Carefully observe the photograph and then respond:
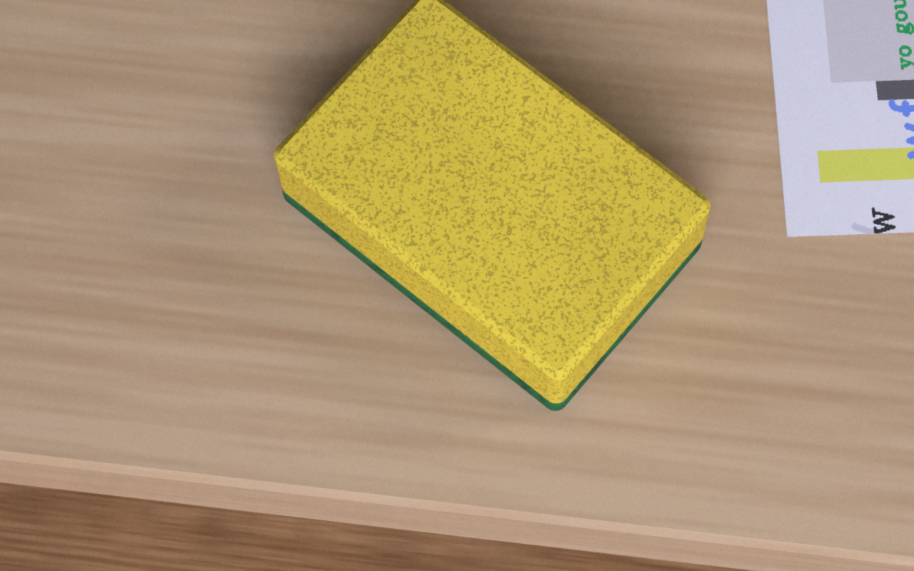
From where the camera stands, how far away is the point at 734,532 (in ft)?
1.888

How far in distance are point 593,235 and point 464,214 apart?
0.110 ft

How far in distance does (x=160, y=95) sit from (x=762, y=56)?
6.56 inches

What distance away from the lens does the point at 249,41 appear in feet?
2.048

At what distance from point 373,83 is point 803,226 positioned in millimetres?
122

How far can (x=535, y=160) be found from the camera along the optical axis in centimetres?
57.8

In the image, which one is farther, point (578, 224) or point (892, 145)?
point (892, 145)

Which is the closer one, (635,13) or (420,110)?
(420,110)

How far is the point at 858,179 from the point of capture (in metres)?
0.607

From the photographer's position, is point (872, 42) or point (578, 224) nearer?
point (578, 224)

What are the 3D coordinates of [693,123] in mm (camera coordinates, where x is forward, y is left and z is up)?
(614, -65, 44)

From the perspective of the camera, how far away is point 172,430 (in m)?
0.587

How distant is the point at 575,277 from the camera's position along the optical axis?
56.7cm

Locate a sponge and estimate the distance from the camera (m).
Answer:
(492, 199), 0.574 m

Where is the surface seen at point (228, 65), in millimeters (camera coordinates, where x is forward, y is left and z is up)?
(622, 63, 61)

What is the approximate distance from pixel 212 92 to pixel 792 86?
6.29 inches

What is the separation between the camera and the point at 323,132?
22.89 inches

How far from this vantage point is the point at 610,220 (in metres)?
0.572
